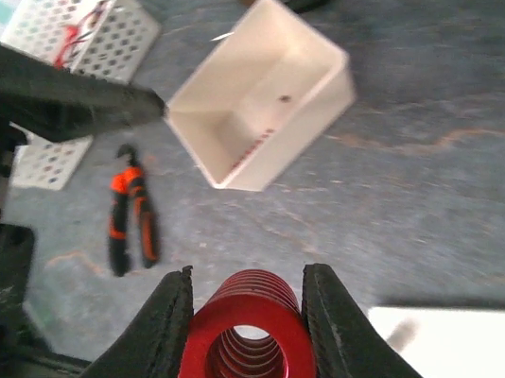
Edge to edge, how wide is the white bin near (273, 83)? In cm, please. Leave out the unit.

14.3

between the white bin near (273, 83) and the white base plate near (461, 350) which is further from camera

white bin

